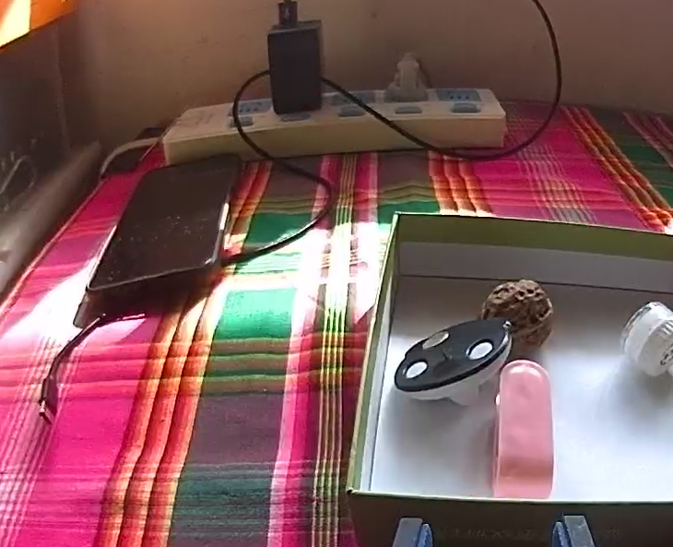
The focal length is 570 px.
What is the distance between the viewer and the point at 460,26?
0.47 meters

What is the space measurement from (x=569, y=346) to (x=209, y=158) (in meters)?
0.29

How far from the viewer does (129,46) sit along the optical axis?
490 millimetres

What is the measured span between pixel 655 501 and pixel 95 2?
1.864 ft

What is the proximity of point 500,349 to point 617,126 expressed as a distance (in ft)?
1.20

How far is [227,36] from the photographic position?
1.597 ft

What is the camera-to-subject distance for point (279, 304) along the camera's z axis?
0.887 feet

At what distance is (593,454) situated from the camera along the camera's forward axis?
7.09 inches

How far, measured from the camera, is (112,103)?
51.8 cm

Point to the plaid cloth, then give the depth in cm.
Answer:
[139, 463], 20.2 cm

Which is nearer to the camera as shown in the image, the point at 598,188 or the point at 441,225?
the point at 441,225

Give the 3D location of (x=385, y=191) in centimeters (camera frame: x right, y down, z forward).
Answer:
(2.9, -5.2, 35.7)

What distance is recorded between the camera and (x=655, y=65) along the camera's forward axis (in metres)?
0.47

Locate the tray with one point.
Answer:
(636,501)

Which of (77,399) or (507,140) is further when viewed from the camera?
(507,140)

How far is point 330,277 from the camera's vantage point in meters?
0.28

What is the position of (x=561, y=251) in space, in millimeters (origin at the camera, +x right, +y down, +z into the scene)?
(104, -12, 250)

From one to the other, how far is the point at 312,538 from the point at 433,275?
14.2cm
